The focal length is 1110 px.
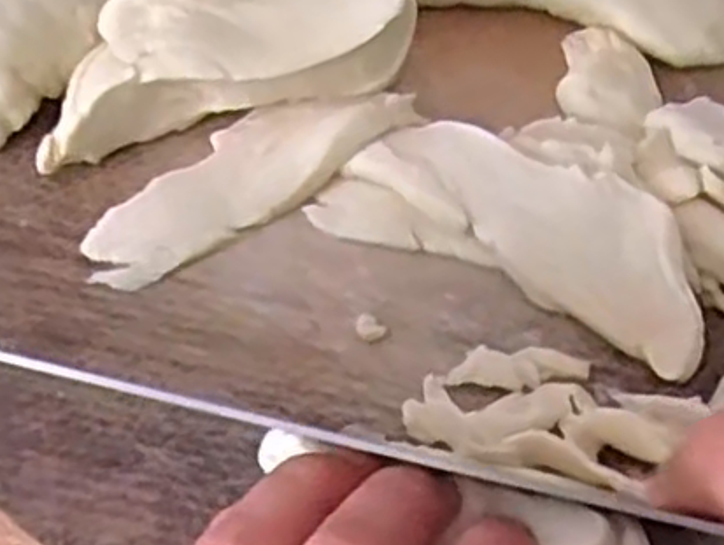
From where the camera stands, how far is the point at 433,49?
0.35m

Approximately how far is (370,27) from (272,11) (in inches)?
1.18

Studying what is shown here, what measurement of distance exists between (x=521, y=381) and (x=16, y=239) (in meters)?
0.14

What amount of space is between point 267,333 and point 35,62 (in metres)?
0.10

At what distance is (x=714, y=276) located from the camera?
0.29 meters

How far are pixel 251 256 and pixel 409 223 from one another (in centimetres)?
4.4

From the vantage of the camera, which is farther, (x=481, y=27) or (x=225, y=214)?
(x=481, y=27)

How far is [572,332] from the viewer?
0.941 feet

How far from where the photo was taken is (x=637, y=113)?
0.32 m

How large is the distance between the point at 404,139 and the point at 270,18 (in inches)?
2.03

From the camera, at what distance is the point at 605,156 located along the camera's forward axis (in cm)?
29.8

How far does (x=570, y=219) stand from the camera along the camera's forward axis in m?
0.29

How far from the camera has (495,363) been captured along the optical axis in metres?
0.27

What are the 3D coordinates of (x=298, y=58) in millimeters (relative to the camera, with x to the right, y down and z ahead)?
(-17, -59, 309)

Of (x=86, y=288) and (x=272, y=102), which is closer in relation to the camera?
(x=86, y=288)

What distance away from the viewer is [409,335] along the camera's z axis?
0.938 ft

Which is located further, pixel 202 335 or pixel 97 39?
pixel 97 39

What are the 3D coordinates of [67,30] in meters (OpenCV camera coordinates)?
(-0.084, -0.069, 0.320)

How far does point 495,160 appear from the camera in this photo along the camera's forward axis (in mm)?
298

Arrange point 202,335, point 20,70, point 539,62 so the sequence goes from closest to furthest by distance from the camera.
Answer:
point 202,335 → point 20,70 → point 539,62

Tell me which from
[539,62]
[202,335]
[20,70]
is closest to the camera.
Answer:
[202,335]

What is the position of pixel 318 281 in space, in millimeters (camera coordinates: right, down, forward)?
(-12, 2, 296)

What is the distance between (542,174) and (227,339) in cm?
9.3
